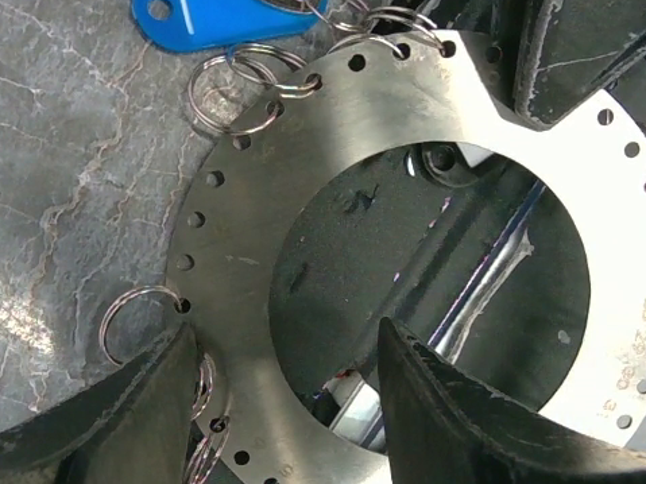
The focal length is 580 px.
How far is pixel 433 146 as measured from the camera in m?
0.167

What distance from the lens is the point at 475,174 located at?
0.173 m

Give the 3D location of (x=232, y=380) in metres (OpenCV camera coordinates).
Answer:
(-0.024, 0.037, 0.153)

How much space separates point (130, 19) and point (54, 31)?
0.018 metres

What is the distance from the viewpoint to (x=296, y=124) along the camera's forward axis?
5.78 inches

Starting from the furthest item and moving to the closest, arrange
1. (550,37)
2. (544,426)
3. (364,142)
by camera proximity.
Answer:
(364,142) > (550,37) > (544,426)

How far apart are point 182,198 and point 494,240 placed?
0.092 meters

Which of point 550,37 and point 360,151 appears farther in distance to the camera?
point 360,151

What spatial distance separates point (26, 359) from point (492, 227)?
0.133 meters

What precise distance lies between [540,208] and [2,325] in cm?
15.2

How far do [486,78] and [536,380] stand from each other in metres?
0.094

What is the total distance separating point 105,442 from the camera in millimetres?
75

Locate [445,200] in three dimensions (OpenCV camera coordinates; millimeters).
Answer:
(35, -12, 171)

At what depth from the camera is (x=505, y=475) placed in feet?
0.199

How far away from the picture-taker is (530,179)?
179 mm

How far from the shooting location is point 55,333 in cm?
14.1

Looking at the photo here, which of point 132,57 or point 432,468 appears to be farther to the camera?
point 132,57

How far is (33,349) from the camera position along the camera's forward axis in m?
0.140

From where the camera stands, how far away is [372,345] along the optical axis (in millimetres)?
168

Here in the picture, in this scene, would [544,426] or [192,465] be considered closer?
[544,426]

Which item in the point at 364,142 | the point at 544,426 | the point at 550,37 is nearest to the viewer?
the point at 544,426

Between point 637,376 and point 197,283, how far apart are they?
0.408 ft

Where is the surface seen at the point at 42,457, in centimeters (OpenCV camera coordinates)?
(-3.4, 2.6, 6.8)
